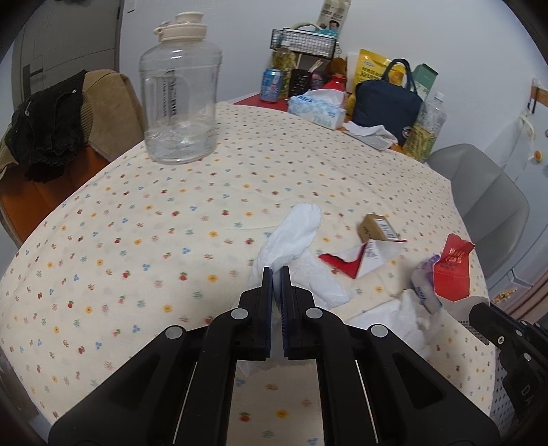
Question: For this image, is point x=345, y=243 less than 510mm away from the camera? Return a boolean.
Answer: true

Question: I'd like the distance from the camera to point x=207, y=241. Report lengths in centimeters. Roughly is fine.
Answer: Roughly 20cm.

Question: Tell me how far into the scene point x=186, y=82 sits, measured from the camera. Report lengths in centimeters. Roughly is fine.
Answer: 21cm.

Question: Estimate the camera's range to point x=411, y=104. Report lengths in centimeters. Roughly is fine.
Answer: Roughly 47cm.

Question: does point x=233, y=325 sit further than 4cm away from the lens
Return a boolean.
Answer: true

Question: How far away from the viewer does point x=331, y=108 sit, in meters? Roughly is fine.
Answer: It's roughly 0.46m from the lens.

